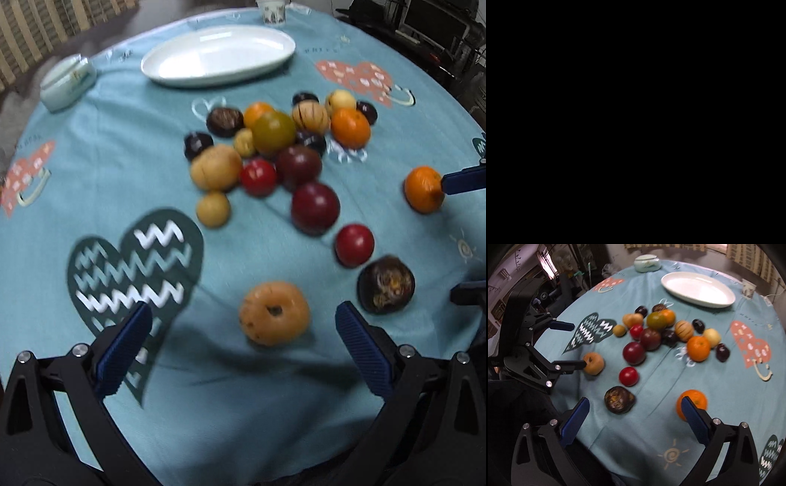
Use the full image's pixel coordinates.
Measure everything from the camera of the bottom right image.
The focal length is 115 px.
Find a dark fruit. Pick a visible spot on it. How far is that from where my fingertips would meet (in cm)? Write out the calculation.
Where the fingertips would meet: pixel (636, 397), depth ≈ 12.9 cm
Dark fruit: pixel (619, 400), depth ≈ 16.0 cm
Ahead = object depth - fingertip depth = 16.0 - 12.9 = 3.1 cm
Right of the fingertips ≈ -2.4 cm
Down from the fingertips ≈ 1.4 cm
Distance = sqrt(ahead^2 + right^2 + down^2) = sqrt(3.1^2 + (-2.4)^2 + 1.4^2) = 4.2 cm
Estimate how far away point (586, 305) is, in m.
0.360
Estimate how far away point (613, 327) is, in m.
0.243
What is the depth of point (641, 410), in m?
0.169
